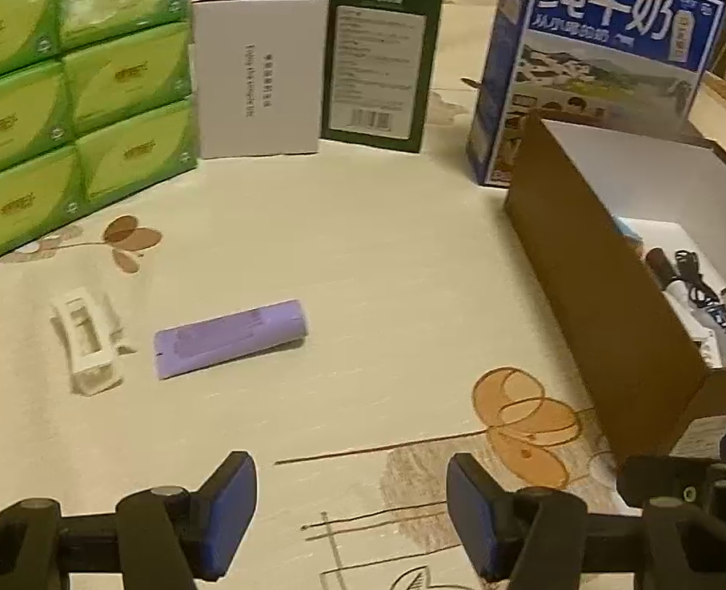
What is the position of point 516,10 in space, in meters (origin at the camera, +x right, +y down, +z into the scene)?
(0.151, -0.280, 0.525)

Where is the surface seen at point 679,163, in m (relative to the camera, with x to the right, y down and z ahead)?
(0.355, -0.150, 0.594)

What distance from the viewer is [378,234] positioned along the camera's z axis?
55.4 centimetres

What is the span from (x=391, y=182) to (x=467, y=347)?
24.1 cm

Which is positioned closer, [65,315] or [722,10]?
[65,315]

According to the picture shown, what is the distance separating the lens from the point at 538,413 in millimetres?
412

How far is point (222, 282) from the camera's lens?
18.91 inches

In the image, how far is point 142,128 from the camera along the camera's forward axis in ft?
1.745

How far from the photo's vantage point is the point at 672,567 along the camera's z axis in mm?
69

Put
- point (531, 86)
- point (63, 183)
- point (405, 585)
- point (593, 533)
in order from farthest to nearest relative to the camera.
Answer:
point (531, 86) → point (63, 183) → point (405, 585) → point (593, 533)

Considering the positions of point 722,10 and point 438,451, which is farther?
point 722,10

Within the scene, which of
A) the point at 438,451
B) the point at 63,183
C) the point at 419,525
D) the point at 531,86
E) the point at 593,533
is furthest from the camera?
the point at 531,86

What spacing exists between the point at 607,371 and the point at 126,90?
0.471 meters

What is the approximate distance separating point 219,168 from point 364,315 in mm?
259

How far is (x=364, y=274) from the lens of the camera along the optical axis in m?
0.508

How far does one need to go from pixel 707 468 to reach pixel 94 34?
0.520 m

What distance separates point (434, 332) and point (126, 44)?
14.46 inches

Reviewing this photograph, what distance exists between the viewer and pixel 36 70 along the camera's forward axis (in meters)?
0.414

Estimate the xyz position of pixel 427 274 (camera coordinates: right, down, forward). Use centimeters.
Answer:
(5.5, -1.8, 51.7)

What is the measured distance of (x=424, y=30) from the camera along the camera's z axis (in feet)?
1.937

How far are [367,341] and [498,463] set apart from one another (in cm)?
13.6

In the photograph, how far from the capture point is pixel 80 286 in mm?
422

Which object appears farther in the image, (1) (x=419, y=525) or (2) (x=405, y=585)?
(1) (x=419, y=525)
